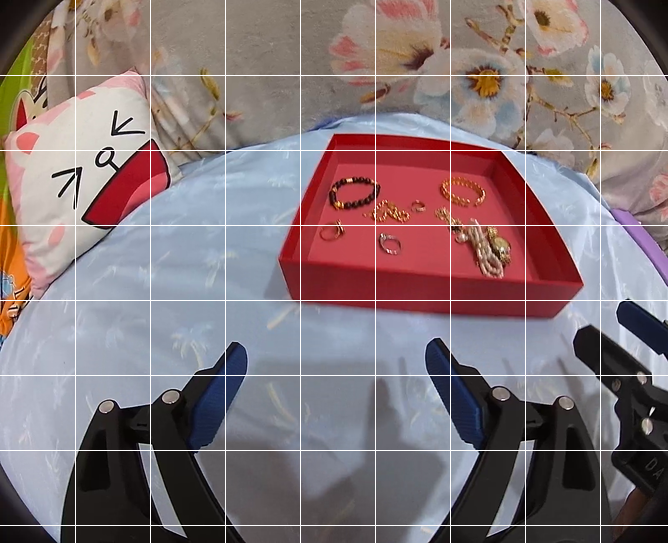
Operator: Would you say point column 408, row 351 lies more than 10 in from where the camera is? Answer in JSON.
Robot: {"result": false}
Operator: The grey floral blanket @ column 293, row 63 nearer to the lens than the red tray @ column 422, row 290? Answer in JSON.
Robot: {"result": false}
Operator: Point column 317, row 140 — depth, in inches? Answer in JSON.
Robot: {"result_in": 15.4}
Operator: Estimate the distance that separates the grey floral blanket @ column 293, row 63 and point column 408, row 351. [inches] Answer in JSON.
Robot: {"result_in": 17.0}
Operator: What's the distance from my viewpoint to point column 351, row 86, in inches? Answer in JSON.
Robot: {"result_in": 13.6}
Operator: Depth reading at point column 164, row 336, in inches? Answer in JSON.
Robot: {"result_in": 6.9}
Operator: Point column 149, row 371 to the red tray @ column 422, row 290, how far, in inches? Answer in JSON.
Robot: {"result_in": 8.3}
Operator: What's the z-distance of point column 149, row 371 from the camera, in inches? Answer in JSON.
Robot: {"result_in": 5.9}
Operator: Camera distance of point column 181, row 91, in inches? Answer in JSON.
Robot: {"result_in": 13.2}
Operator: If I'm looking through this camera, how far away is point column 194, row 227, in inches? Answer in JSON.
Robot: {"result_in": 11.3}
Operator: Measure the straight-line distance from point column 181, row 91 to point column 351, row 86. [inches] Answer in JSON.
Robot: {"result_in": 12.7}
